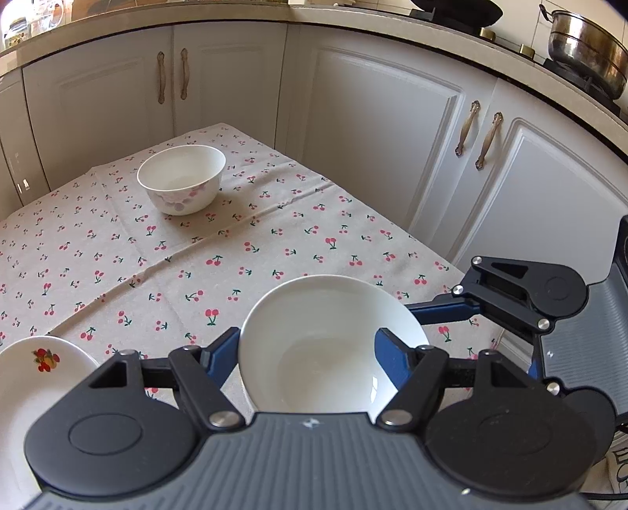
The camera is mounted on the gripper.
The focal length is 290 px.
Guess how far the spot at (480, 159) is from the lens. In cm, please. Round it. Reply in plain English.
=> Looking through the camera, the spot at (480, 159) is about 53 cm away.
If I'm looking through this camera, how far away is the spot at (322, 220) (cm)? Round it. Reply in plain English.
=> Measured from the camera, the spot at (322, 220) is 35 cm away.
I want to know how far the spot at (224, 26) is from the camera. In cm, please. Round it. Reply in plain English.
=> The camera is separated from the spot at (224, 26) by 55 cm.
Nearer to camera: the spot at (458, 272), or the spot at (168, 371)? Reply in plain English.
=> The nearer to the camera, of the spot at (458, 272) and the spot at (168, 371), is the spot at (168, 371).
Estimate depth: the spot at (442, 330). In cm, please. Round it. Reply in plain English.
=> The scene depth at the spot at (442, 330) is 26 cm.
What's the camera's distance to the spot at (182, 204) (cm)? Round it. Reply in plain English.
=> From the viewpoint of this photo, the spot at (182, 204) is 30 cm away.
